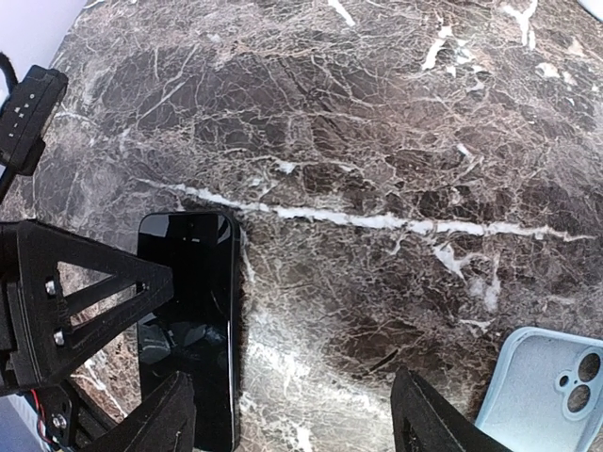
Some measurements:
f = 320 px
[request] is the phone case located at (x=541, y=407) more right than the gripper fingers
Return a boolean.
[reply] true
